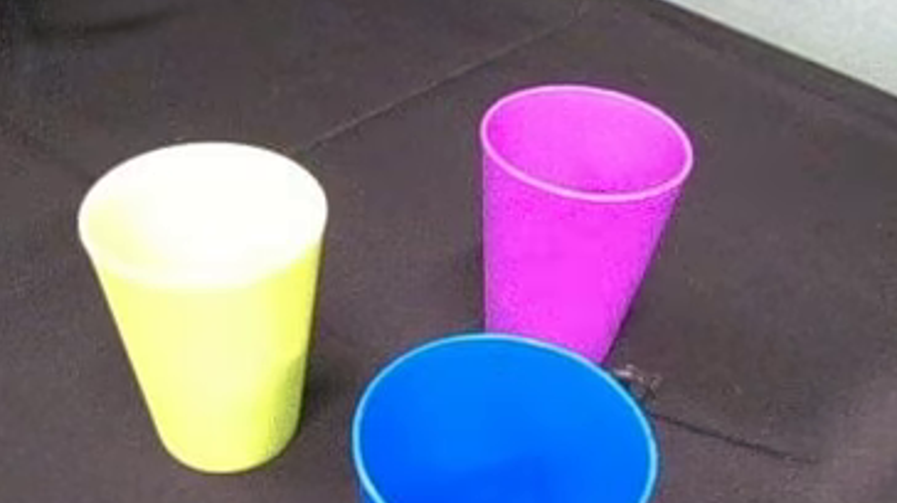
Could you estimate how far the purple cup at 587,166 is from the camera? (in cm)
33.0 centimeters

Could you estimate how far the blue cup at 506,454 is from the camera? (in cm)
24.7 centimeters

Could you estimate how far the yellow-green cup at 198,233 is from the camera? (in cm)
28.2 centimeters

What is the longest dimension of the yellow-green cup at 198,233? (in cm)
9.1 centimeters

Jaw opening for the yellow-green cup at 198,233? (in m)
0.055 meters

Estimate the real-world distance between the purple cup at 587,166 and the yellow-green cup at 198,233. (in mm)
134 millimeters

